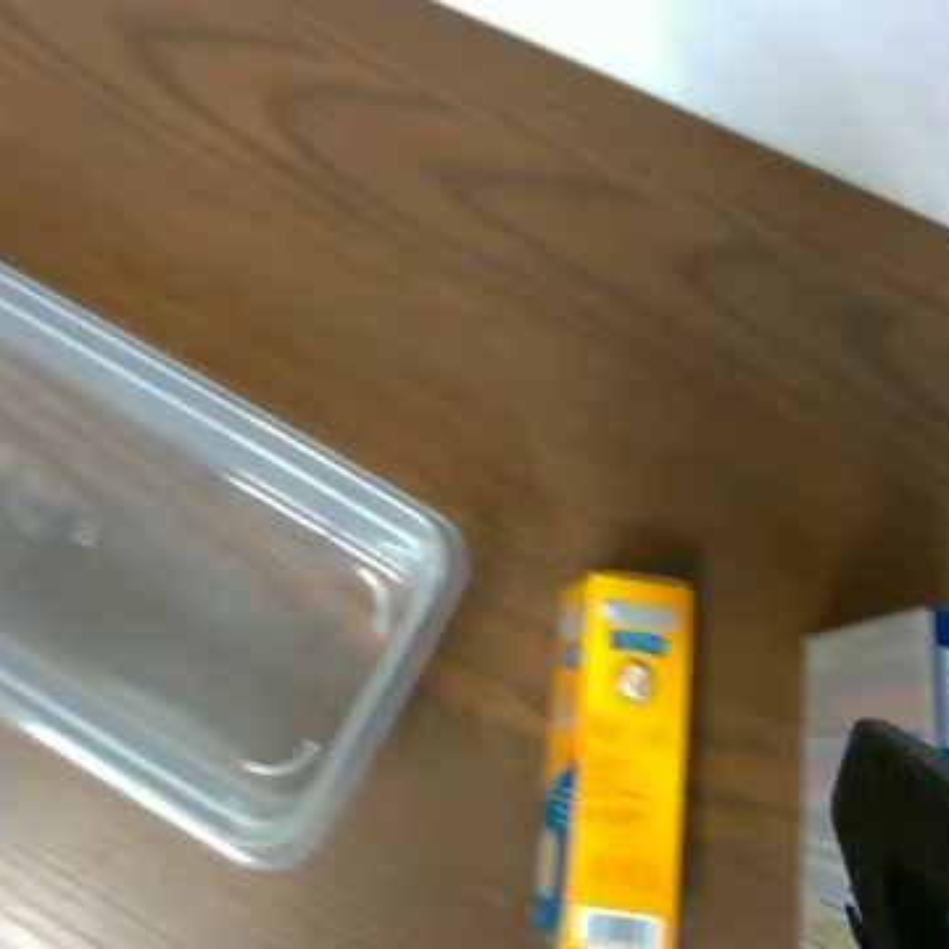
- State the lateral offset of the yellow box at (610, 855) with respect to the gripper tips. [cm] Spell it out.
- seven centimetres to the right
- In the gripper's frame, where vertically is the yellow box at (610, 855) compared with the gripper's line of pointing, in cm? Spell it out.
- nineteen centimetres down
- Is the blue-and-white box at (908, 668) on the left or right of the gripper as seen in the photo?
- right
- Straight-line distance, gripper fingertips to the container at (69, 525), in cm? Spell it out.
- thirty-four centimetres
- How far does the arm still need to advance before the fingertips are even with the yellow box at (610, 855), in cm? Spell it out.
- fifteen centimetres
